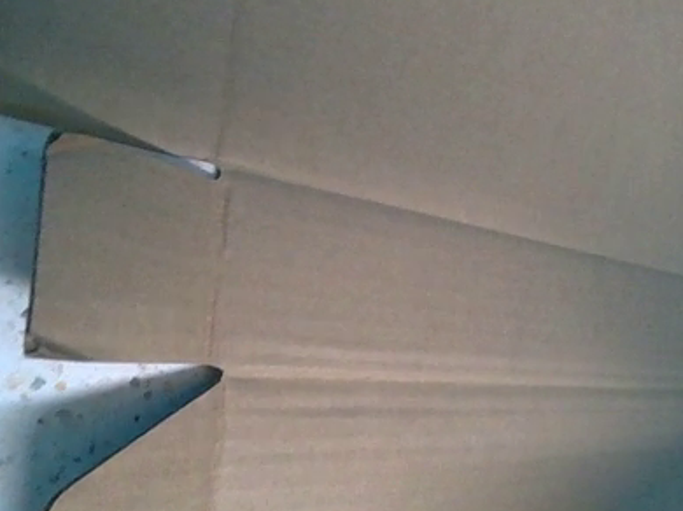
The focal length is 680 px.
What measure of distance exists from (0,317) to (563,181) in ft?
0.632

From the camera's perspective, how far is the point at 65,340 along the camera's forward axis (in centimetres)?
14.6

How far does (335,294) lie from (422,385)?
4.6cm

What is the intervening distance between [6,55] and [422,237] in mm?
122

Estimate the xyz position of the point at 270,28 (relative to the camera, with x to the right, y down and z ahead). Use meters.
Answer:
(-0.018, -0.057, 0.176)

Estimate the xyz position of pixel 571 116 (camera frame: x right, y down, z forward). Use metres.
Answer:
(0.083, -0.050, 0.254)

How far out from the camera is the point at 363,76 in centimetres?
19.4

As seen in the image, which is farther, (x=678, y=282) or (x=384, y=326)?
(x=678, y=282)

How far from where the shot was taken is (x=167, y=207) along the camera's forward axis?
16.0 centimetres

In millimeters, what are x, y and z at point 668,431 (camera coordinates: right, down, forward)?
(149, 81, 307)

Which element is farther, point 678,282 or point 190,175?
point 678,282

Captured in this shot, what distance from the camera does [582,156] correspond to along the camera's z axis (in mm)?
258

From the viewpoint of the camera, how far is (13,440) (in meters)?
0.139

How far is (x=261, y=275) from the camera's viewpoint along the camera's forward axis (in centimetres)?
17.6

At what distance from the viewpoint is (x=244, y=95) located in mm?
172

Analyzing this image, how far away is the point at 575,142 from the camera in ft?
0.837

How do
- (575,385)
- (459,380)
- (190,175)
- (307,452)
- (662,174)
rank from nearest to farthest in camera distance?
(190,175), (307,452), (459,380), (575,385), (662,174)

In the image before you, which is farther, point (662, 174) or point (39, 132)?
point (662, 174)

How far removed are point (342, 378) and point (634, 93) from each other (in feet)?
0.576

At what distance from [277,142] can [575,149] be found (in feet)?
0.421

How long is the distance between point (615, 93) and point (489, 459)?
5.84 inches

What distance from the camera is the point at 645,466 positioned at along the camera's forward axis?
297mm

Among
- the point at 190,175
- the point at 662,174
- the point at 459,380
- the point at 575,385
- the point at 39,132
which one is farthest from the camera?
the point at 662,174
